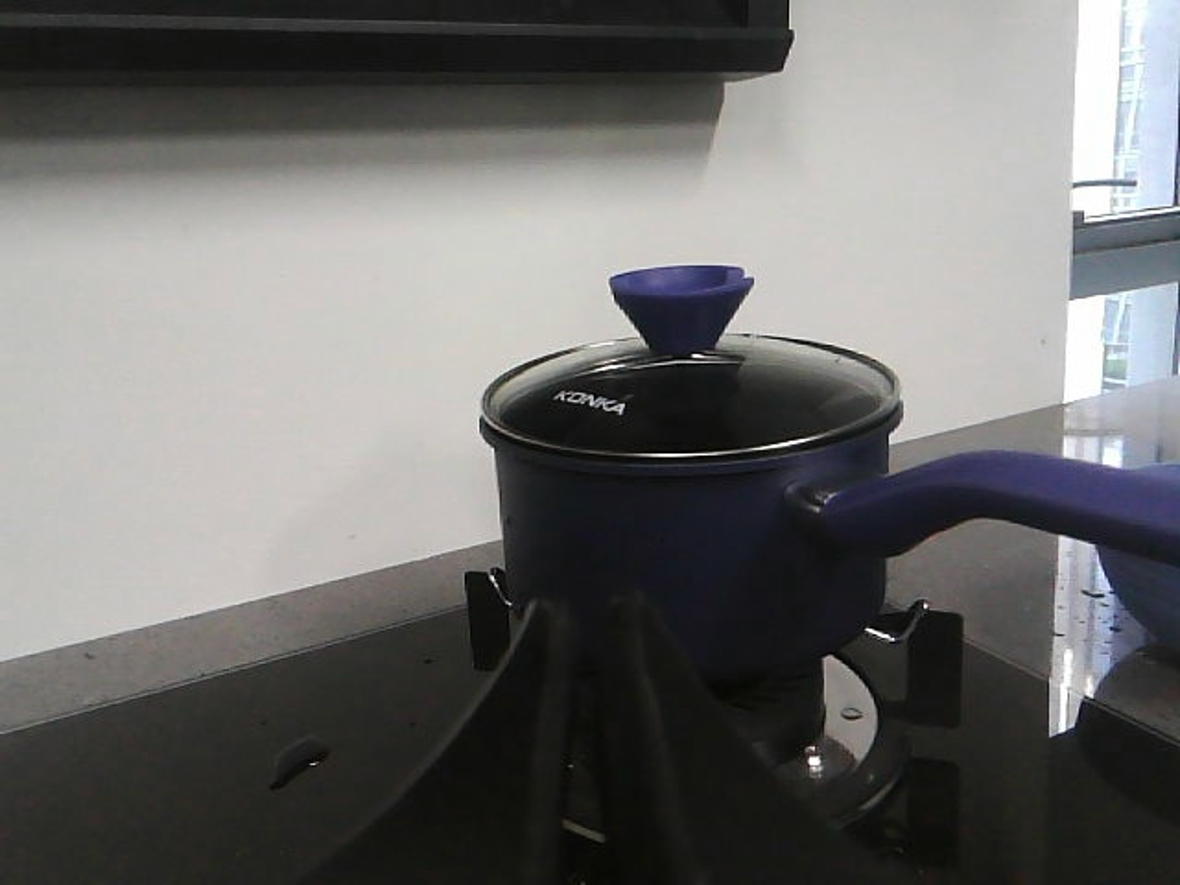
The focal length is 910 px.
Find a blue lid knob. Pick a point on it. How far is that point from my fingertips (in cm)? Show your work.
Where the fingertips would meet: at (587, 664), depth: about 11.6 cm
Blue lid knob: at (683, 308), depth: about 34.2 cm
Ahead = object depth - fingertip depth = 34.2 - 11.6 = 22.6 cm
Right of the fingertips: about 3.5 cm
Down from the fingertips: about -7.0 cm
Total distance = sqrt(ahead^2 + right^2 + down^2) = sqrt(22.6^2 + 3.5^2 + (-7.0)^2) = 23.9 cm
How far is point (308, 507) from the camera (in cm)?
57.1
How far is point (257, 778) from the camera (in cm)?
39.7
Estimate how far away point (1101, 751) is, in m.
0.36
